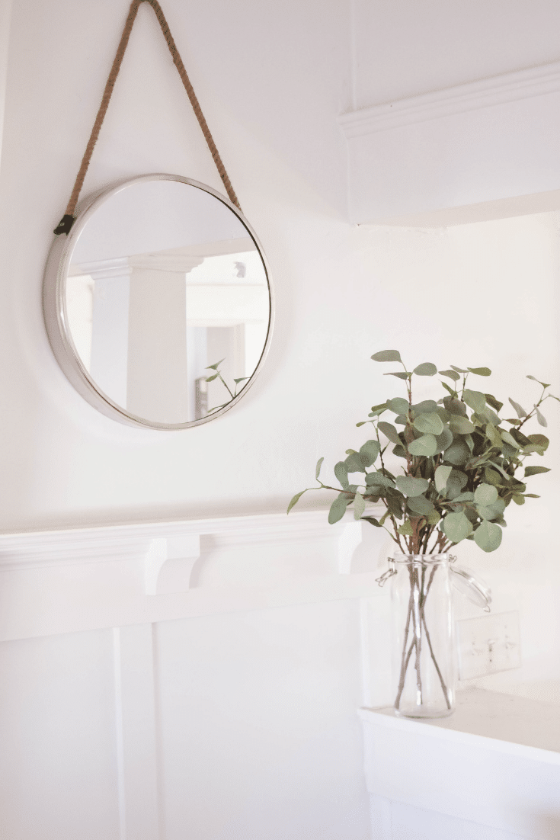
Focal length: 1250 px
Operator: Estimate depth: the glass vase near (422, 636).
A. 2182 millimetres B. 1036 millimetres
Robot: A
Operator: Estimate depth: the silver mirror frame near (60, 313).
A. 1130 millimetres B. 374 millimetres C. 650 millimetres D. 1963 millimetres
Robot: D
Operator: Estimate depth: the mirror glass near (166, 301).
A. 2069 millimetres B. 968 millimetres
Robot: A
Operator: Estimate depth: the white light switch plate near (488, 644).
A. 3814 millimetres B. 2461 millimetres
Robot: B
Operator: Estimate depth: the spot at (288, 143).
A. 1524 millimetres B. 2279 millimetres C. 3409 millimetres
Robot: B
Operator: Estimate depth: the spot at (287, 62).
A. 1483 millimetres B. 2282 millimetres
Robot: B
